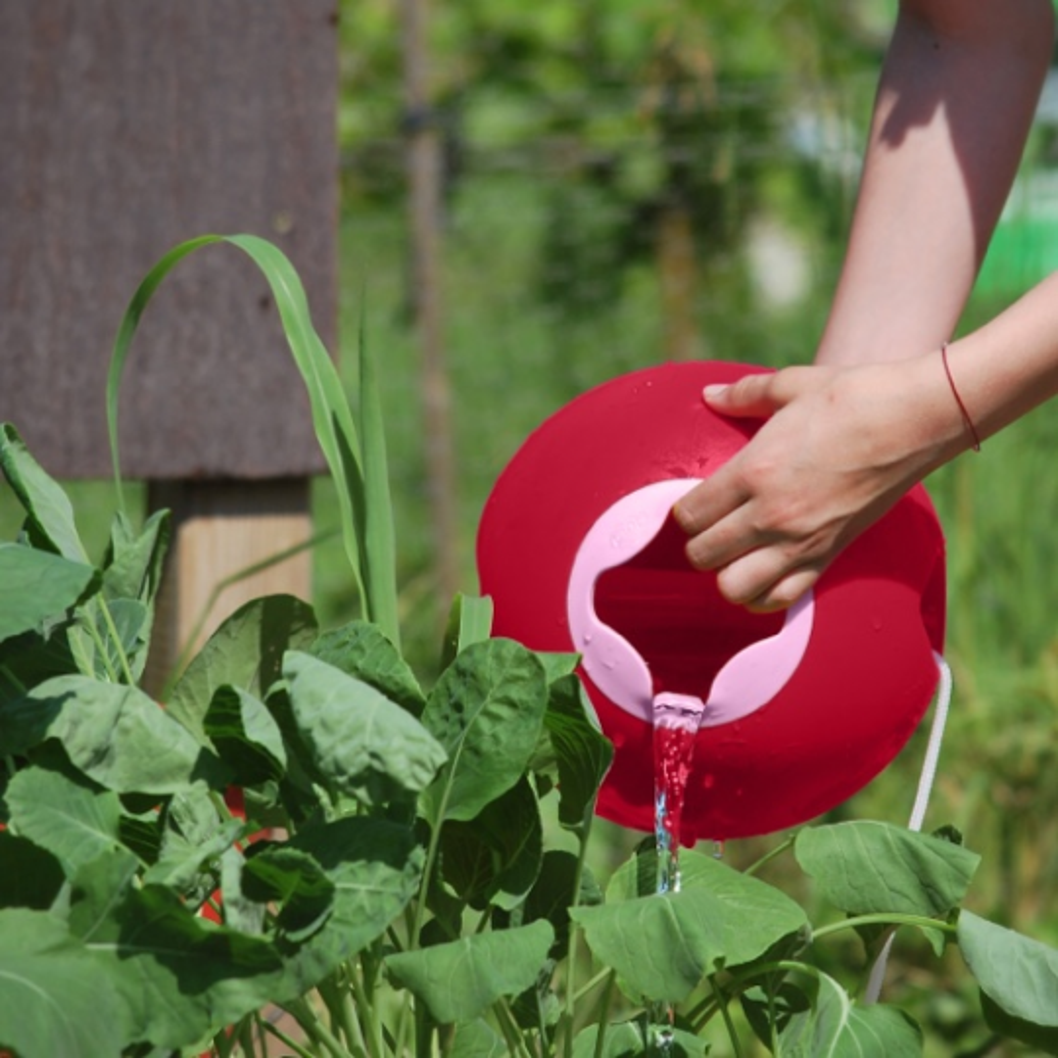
length (the red string bracelet at column 959, row 400): 0.05 metres
the red plastic watering can at column 678, row 618 span across: 0.22 metres
estimated depth of the red plastic watering can at column 678, row 618: 1.33 metres
